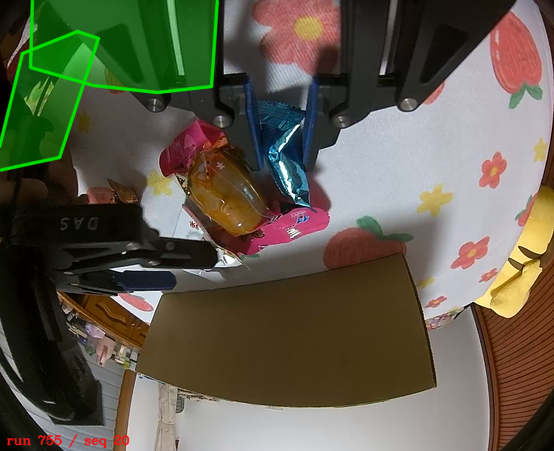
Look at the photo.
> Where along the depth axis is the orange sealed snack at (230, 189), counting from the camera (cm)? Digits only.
11.0
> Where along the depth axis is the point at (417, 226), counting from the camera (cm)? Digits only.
15.3
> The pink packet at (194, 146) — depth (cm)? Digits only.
10.4
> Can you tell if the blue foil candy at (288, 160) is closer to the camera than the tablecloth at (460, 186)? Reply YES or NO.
YES
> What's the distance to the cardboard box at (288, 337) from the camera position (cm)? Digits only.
16.1
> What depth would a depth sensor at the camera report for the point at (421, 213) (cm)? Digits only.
14.4
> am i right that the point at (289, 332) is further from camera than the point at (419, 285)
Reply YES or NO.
NO
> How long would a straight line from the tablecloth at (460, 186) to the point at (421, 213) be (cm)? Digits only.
3.9
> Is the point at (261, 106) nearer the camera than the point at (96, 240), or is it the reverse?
point at (96, 240)
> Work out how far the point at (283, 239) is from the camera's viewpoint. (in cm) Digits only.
15.3
